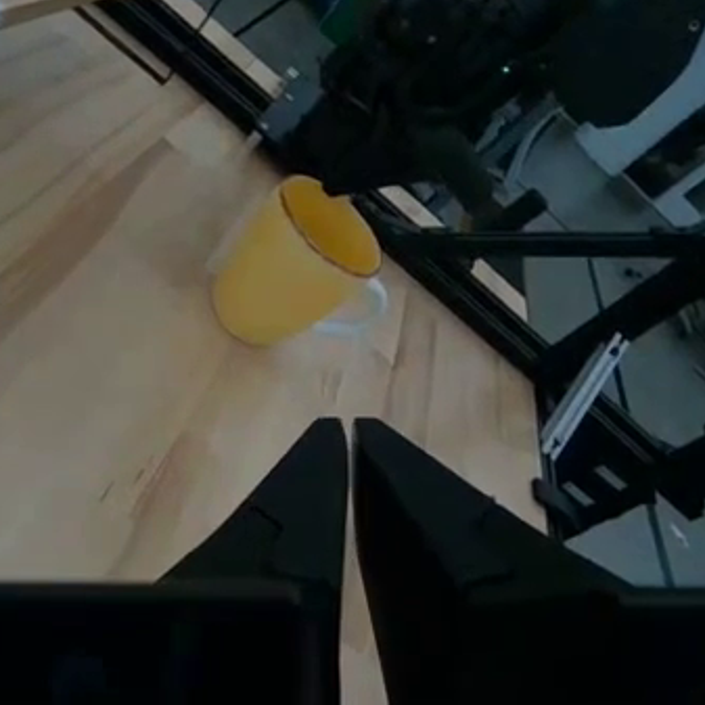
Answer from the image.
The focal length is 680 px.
would the yellow-green mug located at (x=302, y=262) be more than 8 cm across
Write 1 for yes and 0 for no.
1
